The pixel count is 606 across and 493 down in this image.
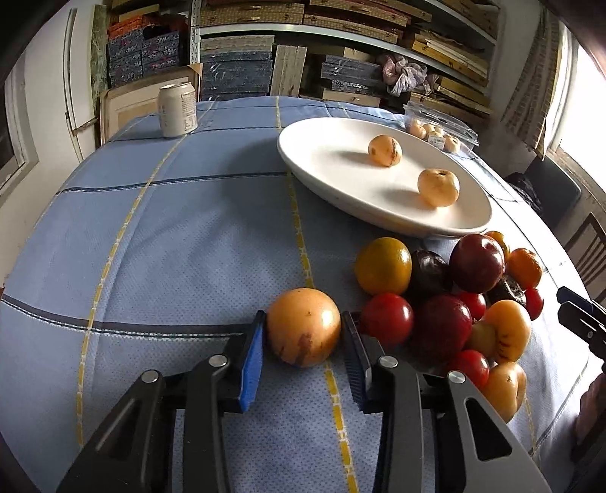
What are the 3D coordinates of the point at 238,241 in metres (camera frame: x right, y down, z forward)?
(-0.048, -0.012, 0.166)

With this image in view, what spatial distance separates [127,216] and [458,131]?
597 millimetres

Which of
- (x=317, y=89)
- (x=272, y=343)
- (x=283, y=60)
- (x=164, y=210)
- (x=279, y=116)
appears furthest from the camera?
(x=317, y=89)

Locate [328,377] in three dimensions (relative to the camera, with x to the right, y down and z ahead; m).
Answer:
(0.013, 0.063, 0.112)

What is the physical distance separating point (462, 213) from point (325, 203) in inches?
6.33

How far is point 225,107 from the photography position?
0.412m

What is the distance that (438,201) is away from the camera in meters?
0.202

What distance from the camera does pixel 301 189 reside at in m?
0.219

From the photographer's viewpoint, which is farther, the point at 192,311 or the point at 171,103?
the point at 171,103

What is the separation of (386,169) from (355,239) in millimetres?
139

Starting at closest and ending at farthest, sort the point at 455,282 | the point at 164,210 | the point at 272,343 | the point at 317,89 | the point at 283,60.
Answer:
the point at 272,343
the point at 455,282
the point at 164,210
the point at 283,60
the point at 317,89

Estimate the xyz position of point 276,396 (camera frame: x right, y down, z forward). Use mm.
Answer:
(-14, 70, 103)

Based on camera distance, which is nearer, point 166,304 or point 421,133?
point 166,304

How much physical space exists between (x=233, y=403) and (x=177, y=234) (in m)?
0.142

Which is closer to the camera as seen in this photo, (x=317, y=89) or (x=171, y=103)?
(x=171, y=103)

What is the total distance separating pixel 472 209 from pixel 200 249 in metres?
0.279

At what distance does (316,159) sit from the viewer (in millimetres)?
249

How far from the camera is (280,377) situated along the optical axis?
4.31 inches

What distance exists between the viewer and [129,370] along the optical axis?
9.4 cm

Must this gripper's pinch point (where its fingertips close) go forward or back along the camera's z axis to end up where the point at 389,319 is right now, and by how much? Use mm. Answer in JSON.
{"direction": "back", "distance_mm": 19}

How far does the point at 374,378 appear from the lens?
7.4 centimetres

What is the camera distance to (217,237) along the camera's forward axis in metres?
0.167

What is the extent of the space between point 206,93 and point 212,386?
1406 millimetres

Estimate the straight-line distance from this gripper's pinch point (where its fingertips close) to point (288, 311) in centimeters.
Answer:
2.7

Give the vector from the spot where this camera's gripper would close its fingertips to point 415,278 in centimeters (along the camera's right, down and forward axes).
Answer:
(7.2, -2.1, 0.7)

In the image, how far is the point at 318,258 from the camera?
0.543 ft

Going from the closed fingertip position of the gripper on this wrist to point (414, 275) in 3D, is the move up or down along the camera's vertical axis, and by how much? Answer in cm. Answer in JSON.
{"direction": "up", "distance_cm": 2.3}
